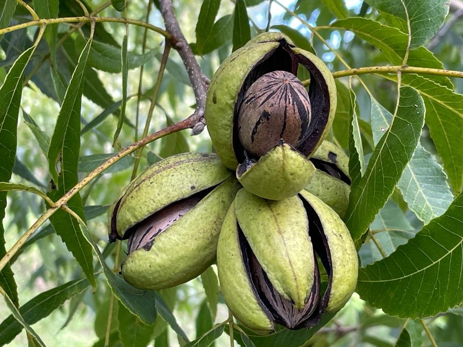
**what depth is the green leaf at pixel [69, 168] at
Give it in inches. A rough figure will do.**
11

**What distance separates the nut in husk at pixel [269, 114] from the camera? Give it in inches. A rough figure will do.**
9

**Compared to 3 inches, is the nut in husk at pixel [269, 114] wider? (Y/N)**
N.

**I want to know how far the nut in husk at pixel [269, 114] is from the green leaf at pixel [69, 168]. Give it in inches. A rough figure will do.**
3

